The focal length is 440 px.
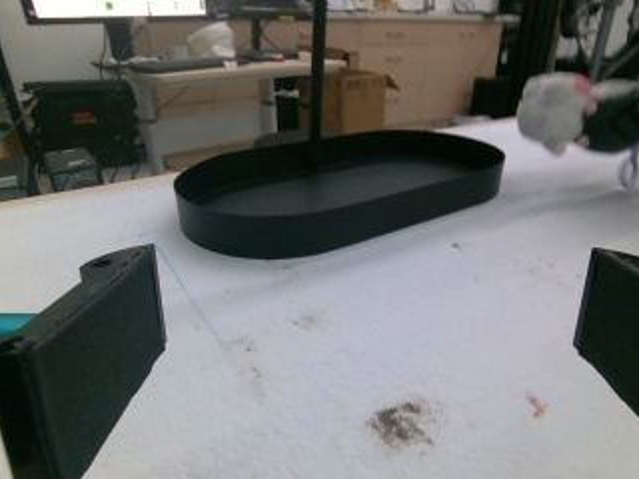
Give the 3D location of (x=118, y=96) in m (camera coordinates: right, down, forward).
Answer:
(-1.113, -0.793, 2.412)

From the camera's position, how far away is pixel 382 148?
1.541 ft

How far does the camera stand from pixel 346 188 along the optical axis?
0.39 metres

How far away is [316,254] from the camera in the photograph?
0.28 m

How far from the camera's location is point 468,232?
31.0 centimetres

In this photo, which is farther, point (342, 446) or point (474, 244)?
point (474, 244)

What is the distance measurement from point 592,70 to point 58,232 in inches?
152.11

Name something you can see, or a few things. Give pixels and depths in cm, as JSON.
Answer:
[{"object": "black oval tray", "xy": [342, 212], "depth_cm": 27.8}, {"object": "plush toy", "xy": [554, 110], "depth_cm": 33.3}, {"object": "white mat", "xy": [462, 300], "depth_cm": 23.5}]

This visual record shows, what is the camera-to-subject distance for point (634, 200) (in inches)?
14.45

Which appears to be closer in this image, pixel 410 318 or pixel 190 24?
pixel 410 318

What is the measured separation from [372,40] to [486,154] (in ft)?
8.18

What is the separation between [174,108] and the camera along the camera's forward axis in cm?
221.5

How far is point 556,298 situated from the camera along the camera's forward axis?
23.6 cm

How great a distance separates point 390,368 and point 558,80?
27.8 cm

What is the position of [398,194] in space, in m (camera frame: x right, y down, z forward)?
(0.054, -0.031, 0.299)

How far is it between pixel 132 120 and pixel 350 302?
8.585 ft

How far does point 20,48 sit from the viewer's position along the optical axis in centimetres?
244.8
